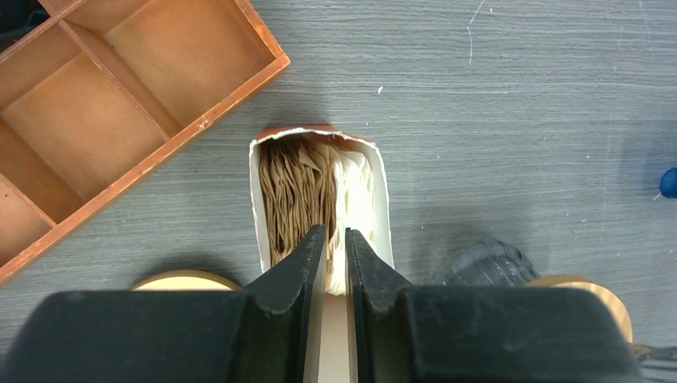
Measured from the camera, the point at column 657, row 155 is 34 cm away.
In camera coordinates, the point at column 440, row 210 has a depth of 31 cm.
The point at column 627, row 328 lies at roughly 23 cm from the camera.
